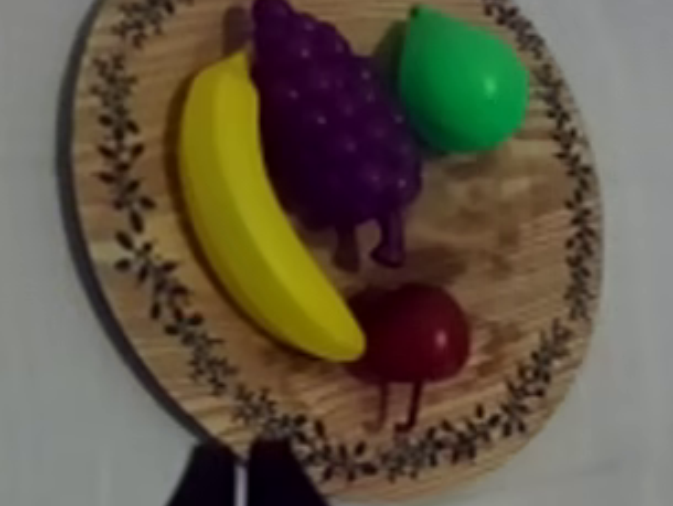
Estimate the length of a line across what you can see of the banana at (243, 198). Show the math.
Real size ≈ 13.4 cm
Edge pixels: (194, 81), (308, 352)
Size in the image = √((308 − 194)² + (352 − 81)²) = 294 px
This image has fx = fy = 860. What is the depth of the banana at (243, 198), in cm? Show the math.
Depth = focal length × real size ÷ size in the image = 860 × 13.4 ÷ 294 = 39.2 cm
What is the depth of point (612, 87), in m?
0.548
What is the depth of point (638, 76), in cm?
56.5
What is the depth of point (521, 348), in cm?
46.2
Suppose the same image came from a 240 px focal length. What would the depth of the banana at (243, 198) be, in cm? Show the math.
Depth = focal length × real size ÷ size in the image = 240 × 13.4 ÷ 294 = 10.9 cm
